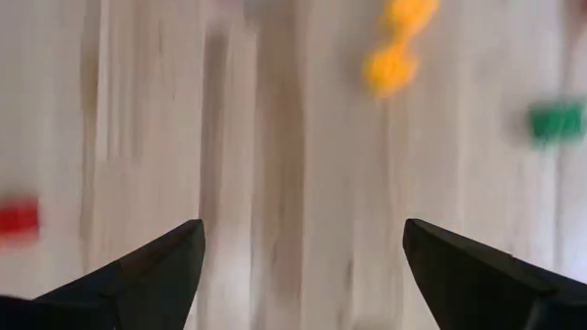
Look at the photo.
1. From the fingertips, how would one move along the gripper's axes to arrive at the yellow block at x=394, y=48 (cm)? Number only. Positive means right and down and forward.
[8.4, -6.3, 18.4]
2. Can you see if the red block at x=8, y=218 is left of the fingertips? Reply YES or NO.
YES.
3. Depth of the red block at x=8, y=218 from the viewer (cm)? Number only.
25.0
